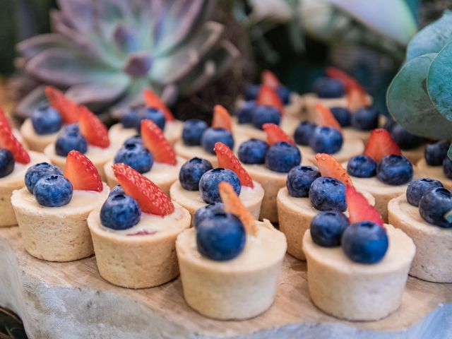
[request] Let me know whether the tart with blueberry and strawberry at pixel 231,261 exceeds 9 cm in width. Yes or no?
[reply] No
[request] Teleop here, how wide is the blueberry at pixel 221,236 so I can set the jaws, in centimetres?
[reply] Roughly 1.8 cm
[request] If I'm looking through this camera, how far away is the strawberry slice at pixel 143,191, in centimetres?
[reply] Roughly 35.5 cm
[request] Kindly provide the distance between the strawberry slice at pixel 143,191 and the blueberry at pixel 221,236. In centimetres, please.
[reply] Roughly 4.7 cm
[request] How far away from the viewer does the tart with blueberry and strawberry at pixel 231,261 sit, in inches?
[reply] Roughly 13.0 in
